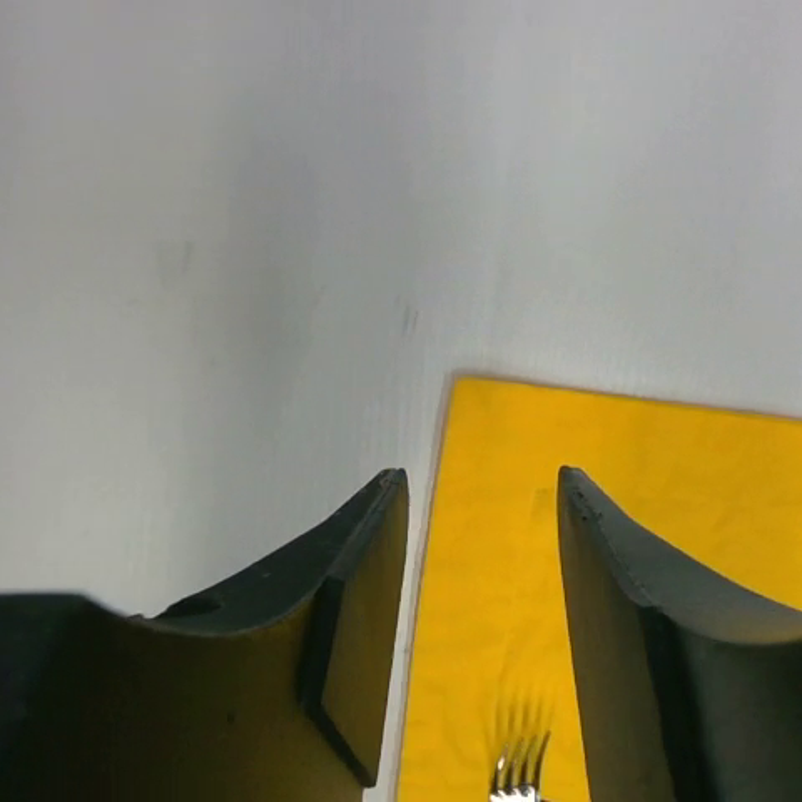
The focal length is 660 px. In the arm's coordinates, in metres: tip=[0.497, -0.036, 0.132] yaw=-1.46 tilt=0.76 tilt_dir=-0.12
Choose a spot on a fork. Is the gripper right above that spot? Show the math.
Fork: pixel (518, 772)
Going straight down, the gripper lands at: (421, 408)
Gap right in the picture ≈ 0.043 m
Gap up in the picture ≈ -0.173 m
Picture right, in the arm's axes = (cos(yaw), sin(yaw)) = (cos(-1.46), sin(-1.46)) = (0.111, -0.994)
Picture up, in the arm's axes = (-sin(yaw), cos(yaw)) = (0.994, 0.111)
Move = gap right × picture right + gap up × picture up = 0.043 × (0.111, -0.994) + (-0.173) × (0.994, 0.111) = (-0.167, -0.062) m
New position = tip + move = (0.497, -0.036) + (-0.167, -0.062) = (0.330, -0.098) m
Distance to move = √((-0.167)² + (-0.062)²) = 0.178 m
Lined up (within 0.02 m)? 0.178 ≥ 0.02, so no
